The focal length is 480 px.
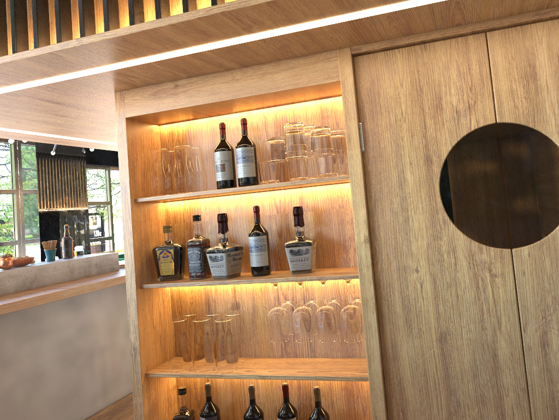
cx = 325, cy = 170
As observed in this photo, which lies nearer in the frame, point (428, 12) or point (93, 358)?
point (428, 12)

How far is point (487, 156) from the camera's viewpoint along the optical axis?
1.73 meters

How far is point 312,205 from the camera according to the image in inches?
84.1

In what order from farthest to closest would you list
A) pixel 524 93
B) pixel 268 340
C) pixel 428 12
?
pixel 268 340 > pixel 524 93 > pixel 428 12

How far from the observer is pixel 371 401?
178 cm

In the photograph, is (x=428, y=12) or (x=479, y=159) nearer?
(x=428, y=12)

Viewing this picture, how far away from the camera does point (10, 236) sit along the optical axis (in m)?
7.67

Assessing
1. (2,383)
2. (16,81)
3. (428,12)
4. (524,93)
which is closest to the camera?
(428,12)

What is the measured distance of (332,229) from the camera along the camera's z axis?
210cm

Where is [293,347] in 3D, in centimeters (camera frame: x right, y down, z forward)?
(-14, 78, 213)

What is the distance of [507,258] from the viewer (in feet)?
5.53

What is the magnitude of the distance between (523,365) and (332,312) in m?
0.71

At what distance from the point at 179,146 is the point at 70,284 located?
1.92 metres

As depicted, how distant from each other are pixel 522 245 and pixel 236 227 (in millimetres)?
1230

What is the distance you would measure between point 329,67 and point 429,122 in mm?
442

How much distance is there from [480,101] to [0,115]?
227 cm

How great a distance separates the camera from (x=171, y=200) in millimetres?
2292

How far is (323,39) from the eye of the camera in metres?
1.75

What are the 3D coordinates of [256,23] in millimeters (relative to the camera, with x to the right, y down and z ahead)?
(-221, -470, 1548)

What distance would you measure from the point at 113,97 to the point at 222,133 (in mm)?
582

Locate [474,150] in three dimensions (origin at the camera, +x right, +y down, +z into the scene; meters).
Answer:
(0.54, -0.08, 1.74)

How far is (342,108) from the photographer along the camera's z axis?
211 centimetres

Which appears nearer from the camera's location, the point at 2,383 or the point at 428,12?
the point at 428,12
